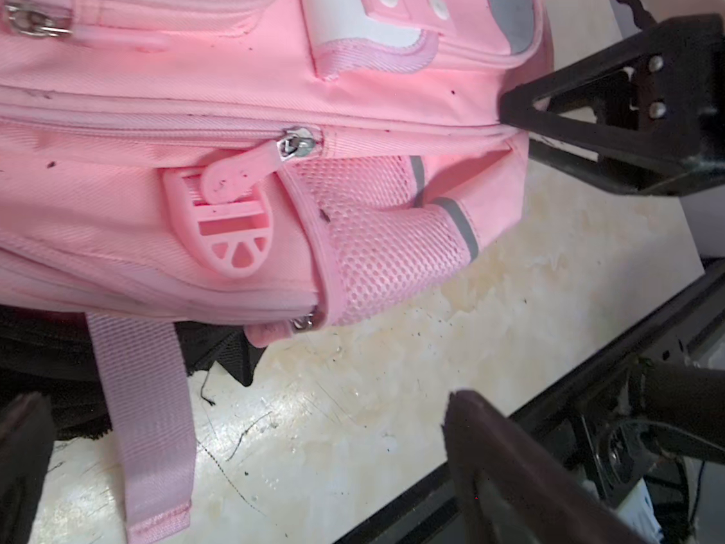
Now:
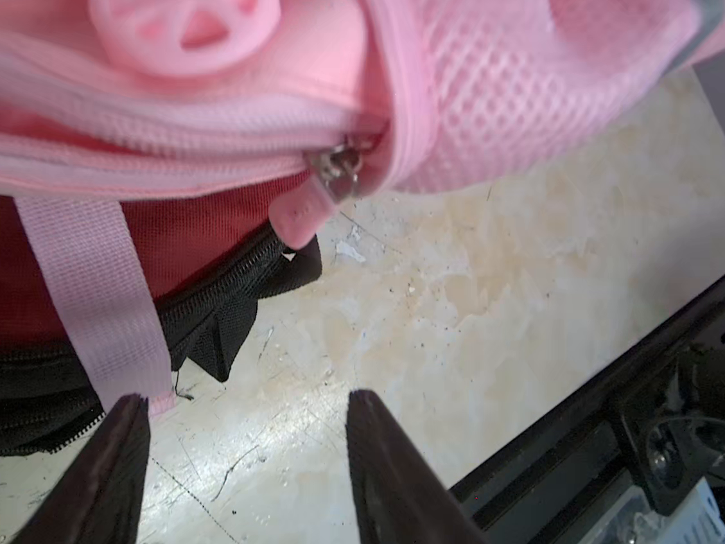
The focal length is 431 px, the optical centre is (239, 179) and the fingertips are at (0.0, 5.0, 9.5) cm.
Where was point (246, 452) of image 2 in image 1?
[260, 417]
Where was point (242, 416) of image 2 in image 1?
[258, 382]
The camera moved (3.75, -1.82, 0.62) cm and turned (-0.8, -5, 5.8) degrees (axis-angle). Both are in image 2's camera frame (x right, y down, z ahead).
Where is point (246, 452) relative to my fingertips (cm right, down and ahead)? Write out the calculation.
In image 1: (260, 417)
Lens distortion: small
Corrected for the turn = (260, 417) rotated by (0.8, 5, -5.8) degrees = (321, 406)
Shift in x = 321 - 246 = 75 px
Pixels from centre = 321 - 239 = 82 px
Depth = (focal length × move right - pixels from centre × move ahead) / shift = (431 × 3.75 - 82 × 0.62) / 75 = (1616.25 - 50.84) / 75 = 1565.41 / 75 = 20.9 cm
Right of the camera ≈ 0.3 cm
Down from the camera ≈ 12.4 cm
Offset = (right, down, depth) - fingertips = (0.3, 12.4, 20.9) - (0.0, 5.0, 9.5) = (0.3, 7.4, 11.4) cm
Between the fingers? no
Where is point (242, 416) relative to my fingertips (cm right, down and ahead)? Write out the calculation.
In image 1: (258, 382)
Lens distortion: small
Corrected for the turn = (258, 382) rotated by (0.8, 5, -5.8) degrees = (316, 372)
Shift in x = 316 - 242 = 74 px
Pixels from centre = 316 - 239 = 77 px
Depth = (focal length × move right - pixels from centre × move ahead) / shift = (431 × 3.75 - 77 × 0.62) / 74 = (1616.25 - 47.74) / 74 = 1568.51 / 74 = 21.2 cm
Right of the camera ≈ 0.1 cm
Down from the camera ≈ 10.9 cm
Offset = (right, down, depth) - fingertips = (0.1, 10.9, 21.2) - (0.0, 5.0, 9.5) = (0.1, 5.9, 11.7) cm
Between the fingers? no
